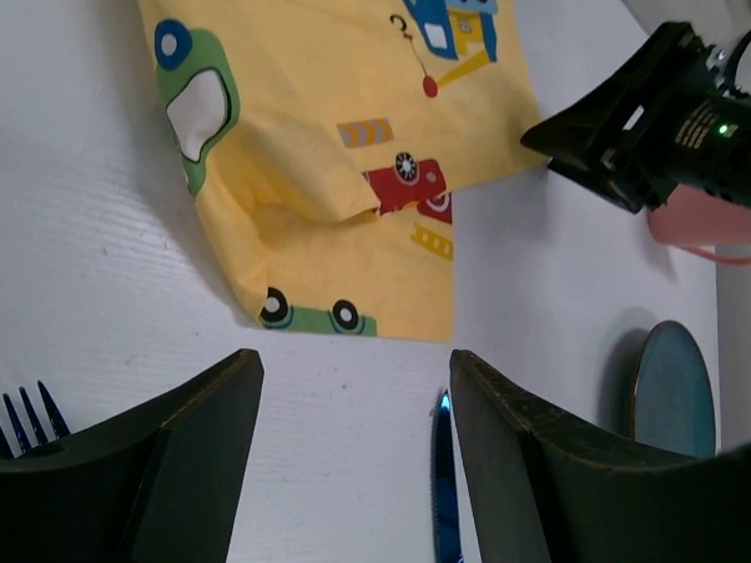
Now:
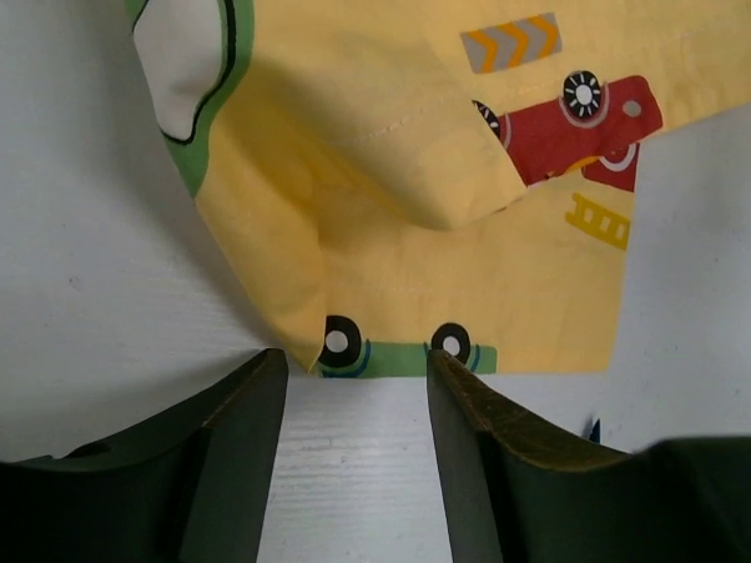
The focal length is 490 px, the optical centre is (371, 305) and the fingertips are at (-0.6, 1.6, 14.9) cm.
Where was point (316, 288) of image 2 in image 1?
[260, 265]
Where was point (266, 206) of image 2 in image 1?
[232, 209]
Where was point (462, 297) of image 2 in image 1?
[350, 283]
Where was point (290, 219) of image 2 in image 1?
[245, 220]
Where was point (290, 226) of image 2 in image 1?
[245, 224]
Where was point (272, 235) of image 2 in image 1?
[236, 225]
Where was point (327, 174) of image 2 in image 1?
[266, 195]
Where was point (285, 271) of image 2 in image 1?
[243, 249]
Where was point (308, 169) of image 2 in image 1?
[256, 190]
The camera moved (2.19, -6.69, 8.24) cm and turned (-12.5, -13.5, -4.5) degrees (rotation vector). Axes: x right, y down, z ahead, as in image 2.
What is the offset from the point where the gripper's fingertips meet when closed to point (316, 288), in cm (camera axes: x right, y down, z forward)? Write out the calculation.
Same point in image 1: (260, 265)
Lens distortion: small
With the camera's turn undone = (260, 265) rotated by (12.5, 13.5, 4.5) degrees = (383, 151)
Disparity in y = 151 − 288 = -137 px
Pixels from centre = 151 − 305 = -154 px
Depth = (focal length × move down − pixels from centre × move ahead) ÷ disparity = (490 × (-6.69) − (-154) × 8.24) ÷ (-137) = (-3278.1 − (-1268.96)) ÷ (-137) = -2009.14 ÷ (-137) = 14.7 cm
Right of the camera = (x − centre x) × depth ÷ focal length = (316 − 371) × 14.7 ÷ 490 = -1.6 cm
Down from the camera = (y − centre y) × depth ÷ focal length = (288 − 305) × 14.7 ÷ 490 = -0.5 cm
Offset = (right, down, depth) − fingertips = (-1.6, -0.5, 14.7) − (-0.6, 1.6, 14.9) = (-1.0, -2.1, -0.2) cm
Between the fingers? maybe
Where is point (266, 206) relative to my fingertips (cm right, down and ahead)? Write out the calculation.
Same point in image 1: (232, 209)
Lens distortion: small
With the camera's turn undone = (232, 209) rotated by (12.5, 13.5, 4.5) degrees = (358, 90)
Disparity in y = 90 − 206 = -116 px
Pixels from centre = 90 − 305 = -215 px
Depth = (focal length × move down − pixels from centre × move ahead) ÷ disparity = (490 × (-6.69) − (-215) × 8.24) ÷ (-116) = (-3278.1 − (-1771.6)) ÷ (-116) = -1506.5 ÷ (-116) = 13.0 cm
Right of the camera = (x − centre x) × depth ÷ focal length = (266 − 371) × 13.0 ÷ 490 = -2.8 cm
Down from the camera = (y − centre y) × depth ÷ focal length = (206 − 305) × 13.0 ÷ 490 = -2.6 cm
Offset = (right, down, depth) − fingertips = (-2.8, -2.6, 13.0) − (-0.6, 1.6, 14.9) = (-2.2, -4.2, -1.9) cm
Between the fingers? no
